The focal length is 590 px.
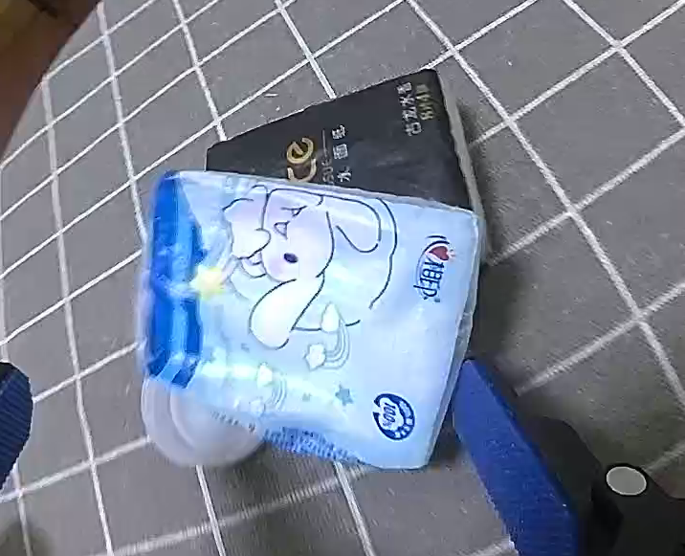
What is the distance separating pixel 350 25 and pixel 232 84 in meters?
0.050

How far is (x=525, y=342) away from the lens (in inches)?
5.45

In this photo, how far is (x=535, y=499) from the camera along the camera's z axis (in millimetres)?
85

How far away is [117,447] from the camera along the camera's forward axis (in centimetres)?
17.4

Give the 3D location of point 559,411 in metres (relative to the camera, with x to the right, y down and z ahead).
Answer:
(0.052, 0.032, 0.130)

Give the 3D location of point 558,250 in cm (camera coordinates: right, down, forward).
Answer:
(5.5, -0.6, 14.2)

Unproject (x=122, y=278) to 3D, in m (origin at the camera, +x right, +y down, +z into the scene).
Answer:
(-0.076, 0.001, 0.196)

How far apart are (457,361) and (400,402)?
0.015 m

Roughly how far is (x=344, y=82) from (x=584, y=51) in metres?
0.078

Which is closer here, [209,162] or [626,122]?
[626,122]

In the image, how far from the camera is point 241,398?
0.442 feet

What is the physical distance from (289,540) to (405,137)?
0.352 feet

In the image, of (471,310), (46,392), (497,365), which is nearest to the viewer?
(471,310)

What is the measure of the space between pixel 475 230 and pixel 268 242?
4.4 centimetres

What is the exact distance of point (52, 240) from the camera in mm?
220

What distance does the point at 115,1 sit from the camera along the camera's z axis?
0.859 ft

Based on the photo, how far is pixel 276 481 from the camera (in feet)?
0.496

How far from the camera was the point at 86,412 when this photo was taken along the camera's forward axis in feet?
0.603

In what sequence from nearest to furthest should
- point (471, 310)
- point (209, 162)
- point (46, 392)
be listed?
1. point (471, 310)
2. point (209, 162)
3. point (46, 392)

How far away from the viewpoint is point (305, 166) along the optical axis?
0.496ft

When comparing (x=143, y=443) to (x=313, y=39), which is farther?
(x=313, y=39)

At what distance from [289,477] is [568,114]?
12.3 cm

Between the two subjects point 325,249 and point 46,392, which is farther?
point 46,392
